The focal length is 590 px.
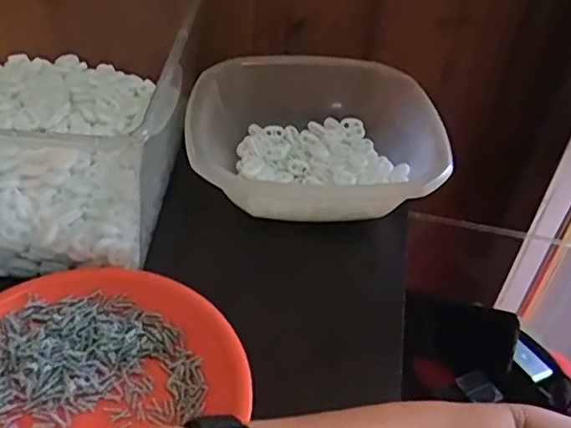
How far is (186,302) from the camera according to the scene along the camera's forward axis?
39.8cm

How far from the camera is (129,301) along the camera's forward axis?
40.5cm

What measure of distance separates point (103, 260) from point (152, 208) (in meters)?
0.063

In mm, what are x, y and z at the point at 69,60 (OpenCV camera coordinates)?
(-212, -151, 583)

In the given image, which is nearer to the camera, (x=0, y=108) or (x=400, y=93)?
(x=0, y=108)

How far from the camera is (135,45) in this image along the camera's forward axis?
0.699 meters

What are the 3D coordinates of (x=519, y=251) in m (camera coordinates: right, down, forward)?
(0.299, 0.048, 0.757)

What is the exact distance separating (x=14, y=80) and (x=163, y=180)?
0.571 feet

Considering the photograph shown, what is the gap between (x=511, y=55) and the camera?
70.7cm

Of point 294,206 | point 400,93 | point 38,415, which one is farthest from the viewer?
point 400,93

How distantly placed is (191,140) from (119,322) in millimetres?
149

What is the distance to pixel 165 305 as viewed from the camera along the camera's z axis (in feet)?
1.316

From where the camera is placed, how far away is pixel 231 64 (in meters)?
0.542

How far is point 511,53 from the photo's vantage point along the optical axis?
2.303 feet

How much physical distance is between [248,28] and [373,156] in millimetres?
211

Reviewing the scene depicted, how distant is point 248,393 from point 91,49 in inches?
20.51

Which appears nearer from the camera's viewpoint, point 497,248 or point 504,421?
point 504,421

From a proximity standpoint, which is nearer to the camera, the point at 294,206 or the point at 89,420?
the point at 89,420

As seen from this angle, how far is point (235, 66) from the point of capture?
54.3 cm

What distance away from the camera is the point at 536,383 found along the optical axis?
26.38 inches

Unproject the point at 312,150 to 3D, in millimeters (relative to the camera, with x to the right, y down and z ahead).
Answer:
(25, -59, 549)

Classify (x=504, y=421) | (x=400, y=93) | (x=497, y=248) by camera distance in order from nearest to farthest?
1. (x=504, y=421)
2. (x=400, y=93)
3. (x=497, y=248)
